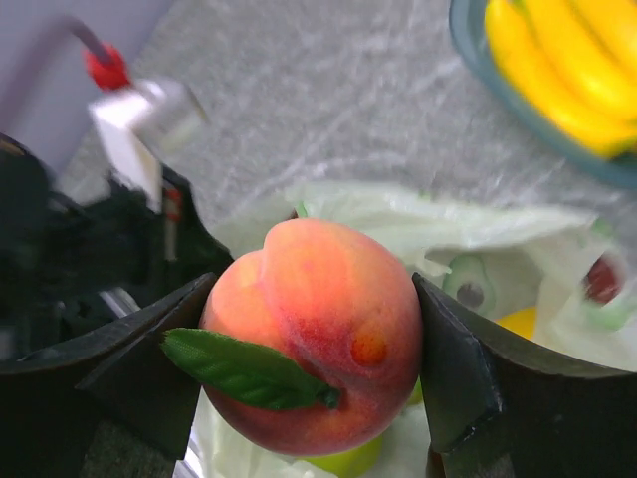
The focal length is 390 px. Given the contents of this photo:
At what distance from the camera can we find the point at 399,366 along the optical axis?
0.11 m

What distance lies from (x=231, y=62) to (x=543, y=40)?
1.228 feet

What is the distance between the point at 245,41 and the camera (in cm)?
51.8

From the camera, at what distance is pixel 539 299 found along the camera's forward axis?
30.2cm

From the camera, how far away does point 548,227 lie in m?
0.31

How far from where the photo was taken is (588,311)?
29.4 centimetres

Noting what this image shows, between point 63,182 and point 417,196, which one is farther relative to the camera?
point 63,182

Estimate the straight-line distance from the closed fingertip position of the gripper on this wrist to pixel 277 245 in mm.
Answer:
38

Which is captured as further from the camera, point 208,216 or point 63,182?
point 63,182

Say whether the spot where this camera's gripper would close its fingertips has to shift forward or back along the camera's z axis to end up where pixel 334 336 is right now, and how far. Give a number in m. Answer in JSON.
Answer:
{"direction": "back", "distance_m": 0.048}

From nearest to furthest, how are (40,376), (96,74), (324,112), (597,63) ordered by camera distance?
(40,376) → (96,74) → (597,63) → (324,112)

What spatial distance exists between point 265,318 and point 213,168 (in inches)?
16.34

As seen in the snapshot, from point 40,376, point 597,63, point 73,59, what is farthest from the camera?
point 73,59

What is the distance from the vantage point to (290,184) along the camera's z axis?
43.6 cm

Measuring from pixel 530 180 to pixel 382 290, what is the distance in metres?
0.29

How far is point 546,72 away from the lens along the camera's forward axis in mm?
311

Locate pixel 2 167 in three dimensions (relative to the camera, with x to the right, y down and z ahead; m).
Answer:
(-0.129, -0.028, 0.154)

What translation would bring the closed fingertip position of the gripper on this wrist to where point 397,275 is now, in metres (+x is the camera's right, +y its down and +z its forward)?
(0.027, -0.007, -0.028)

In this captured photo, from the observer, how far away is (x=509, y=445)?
0.07 metres

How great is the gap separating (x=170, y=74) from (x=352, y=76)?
0.935 ft

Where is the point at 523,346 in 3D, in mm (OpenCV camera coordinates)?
(42, 23, 82)

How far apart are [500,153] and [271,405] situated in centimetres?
33.8

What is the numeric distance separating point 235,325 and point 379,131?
343 millimetres

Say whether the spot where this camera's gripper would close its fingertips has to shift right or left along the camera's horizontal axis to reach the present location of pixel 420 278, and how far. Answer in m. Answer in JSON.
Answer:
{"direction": "right", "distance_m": 0.039}

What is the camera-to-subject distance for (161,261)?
0.25 metres

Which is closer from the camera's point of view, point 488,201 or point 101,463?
point 101,463

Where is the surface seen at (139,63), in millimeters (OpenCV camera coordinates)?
(-286, -266, 593)
